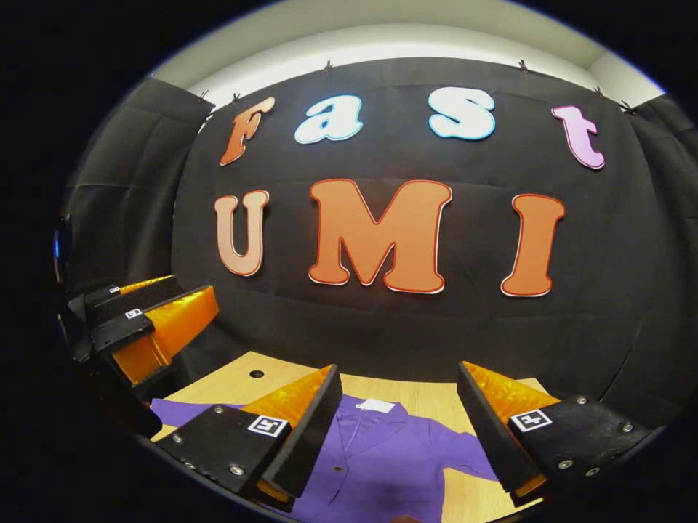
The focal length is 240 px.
the tabletop seen at 427,396 distance from lens: 22.1 inches
estimated depth of the spot at pixel 281,197: 24.3 inches
depth to the spot at pixel 452,184: 18.3 inches
viewer distance to the spot at pixel 342,163: 21.6 inches
measured distance the tabletop seen at 427,396 to the spot at pixel 368,130: 34.1 inches
the spot at pixel 502,188 camera depth: 16.8 inches
the spot at pixel 368,130 distance to camera: 20.5 inches
measured distance the spot at pixel 281,197 to the spot at pixel 342,163: 7.8 inches
